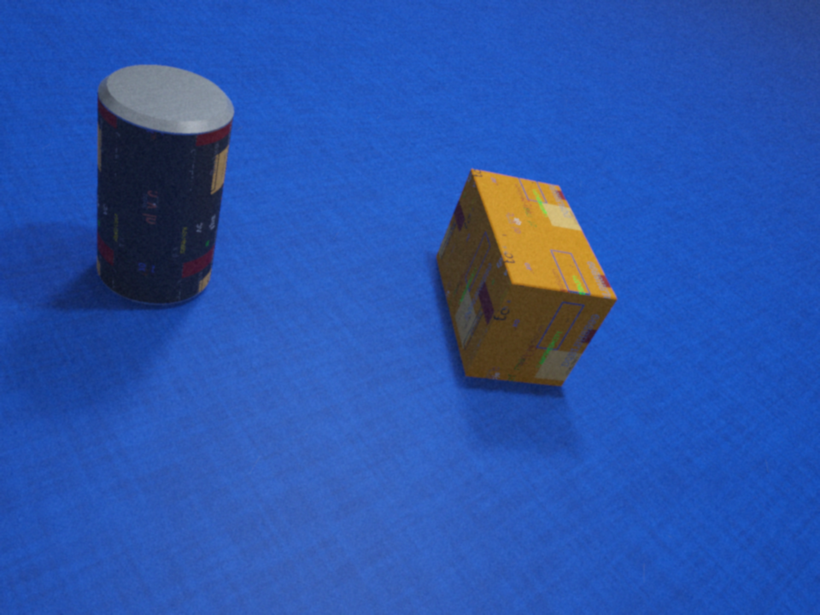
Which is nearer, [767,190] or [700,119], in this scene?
[767,190]

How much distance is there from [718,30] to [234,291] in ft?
4.477

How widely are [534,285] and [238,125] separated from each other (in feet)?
1.066

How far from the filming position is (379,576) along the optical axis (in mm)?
325

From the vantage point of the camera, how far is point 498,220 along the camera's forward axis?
1.438 ft

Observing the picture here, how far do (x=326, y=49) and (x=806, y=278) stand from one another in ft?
1.823

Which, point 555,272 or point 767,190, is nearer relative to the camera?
point 555,272

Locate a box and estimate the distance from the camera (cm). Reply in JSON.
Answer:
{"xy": [520, 281], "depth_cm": 39.5}

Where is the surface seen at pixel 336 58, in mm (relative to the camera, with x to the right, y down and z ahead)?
(-80, -271, 757)

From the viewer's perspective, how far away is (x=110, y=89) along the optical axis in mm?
340

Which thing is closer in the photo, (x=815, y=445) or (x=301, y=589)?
(x=301, y=589)

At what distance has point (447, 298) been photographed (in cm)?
49.4

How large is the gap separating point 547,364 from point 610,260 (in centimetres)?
19.7

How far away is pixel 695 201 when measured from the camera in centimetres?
75.3

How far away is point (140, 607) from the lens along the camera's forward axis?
284 millimetres

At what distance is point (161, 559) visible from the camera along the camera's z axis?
301 mm

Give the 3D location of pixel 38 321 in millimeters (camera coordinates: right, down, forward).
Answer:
(-202, 8, 377)

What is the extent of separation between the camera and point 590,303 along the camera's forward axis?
16.20 inches
